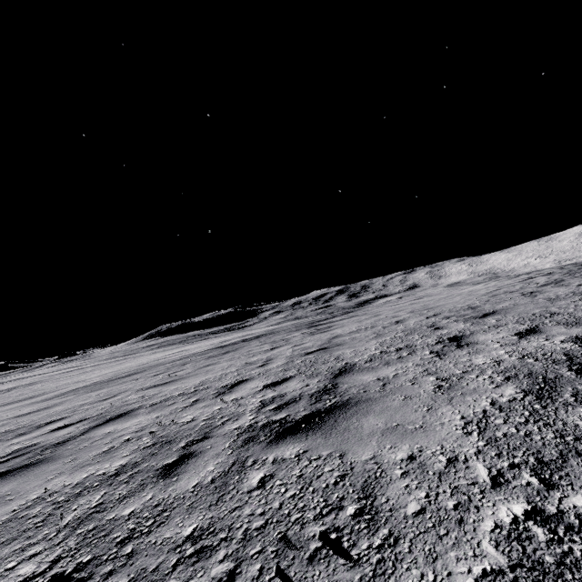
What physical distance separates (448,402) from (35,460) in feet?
17.3

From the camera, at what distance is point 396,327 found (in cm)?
804

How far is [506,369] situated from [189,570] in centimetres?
353

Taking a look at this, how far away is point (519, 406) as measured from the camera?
2492 millimetres

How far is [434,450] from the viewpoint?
218 centimetres

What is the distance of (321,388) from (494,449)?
237 cm

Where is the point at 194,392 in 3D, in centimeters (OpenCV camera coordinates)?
(-193, 203, 581)

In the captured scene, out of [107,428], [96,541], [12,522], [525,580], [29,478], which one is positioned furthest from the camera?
[107,428]

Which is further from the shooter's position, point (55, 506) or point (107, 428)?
point (107, 428)

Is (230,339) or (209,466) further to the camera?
(230,339)

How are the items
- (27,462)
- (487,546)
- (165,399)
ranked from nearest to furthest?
(487,546) → (27,462) → (165,399)

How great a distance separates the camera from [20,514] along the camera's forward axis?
104 inches

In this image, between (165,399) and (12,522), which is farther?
(165,399)

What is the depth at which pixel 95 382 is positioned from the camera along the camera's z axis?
12.9 meters

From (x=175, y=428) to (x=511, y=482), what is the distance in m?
3.68

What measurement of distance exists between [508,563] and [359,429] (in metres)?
1.48

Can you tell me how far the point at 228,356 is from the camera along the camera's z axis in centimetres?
1069

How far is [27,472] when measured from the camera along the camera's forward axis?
3.57 meters

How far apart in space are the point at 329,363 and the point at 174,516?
12.6 ft

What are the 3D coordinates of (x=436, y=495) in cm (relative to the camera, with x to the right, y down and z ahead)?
(88, 124, 176)

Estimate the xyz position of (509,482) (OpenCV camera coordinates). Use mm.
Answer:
(1302, 1140, 1732)

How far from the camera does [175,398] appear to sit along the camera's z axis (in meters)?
5.64

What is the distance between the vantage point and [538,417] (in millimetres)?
2281
